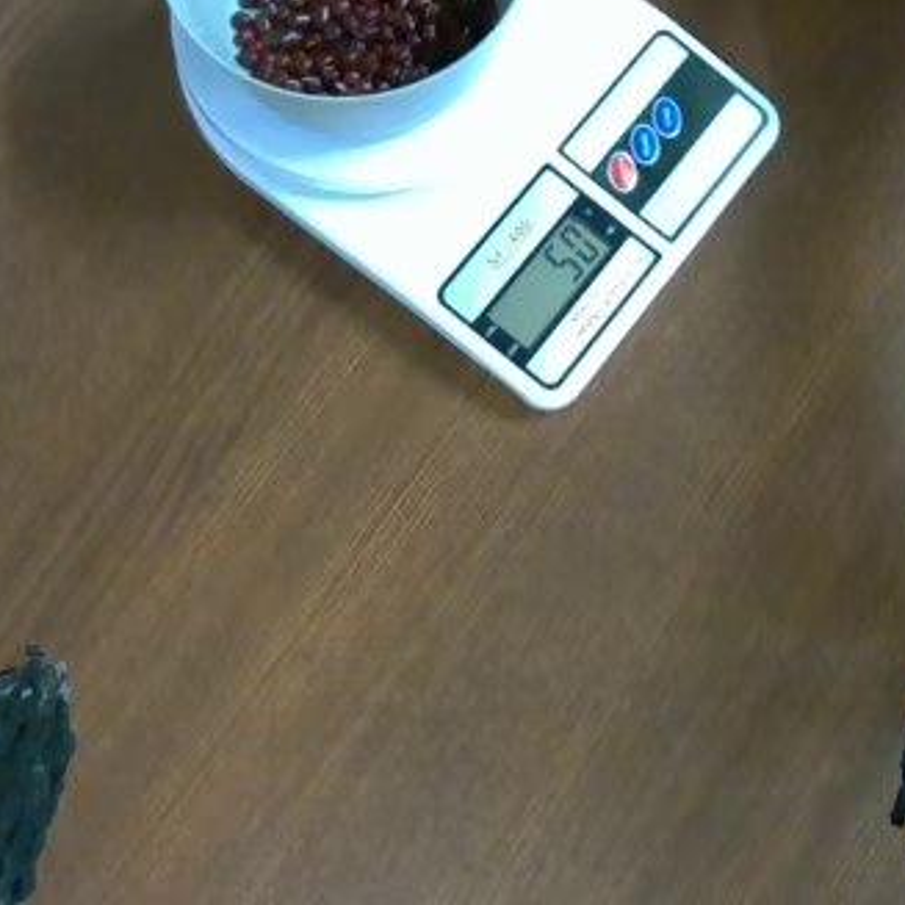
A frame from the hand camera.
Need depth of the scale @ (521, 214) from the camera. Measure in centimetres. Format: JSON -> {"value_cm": 33.3}
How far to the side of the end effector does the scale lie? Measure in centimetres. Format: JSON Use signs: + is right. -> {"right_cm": 0.7}
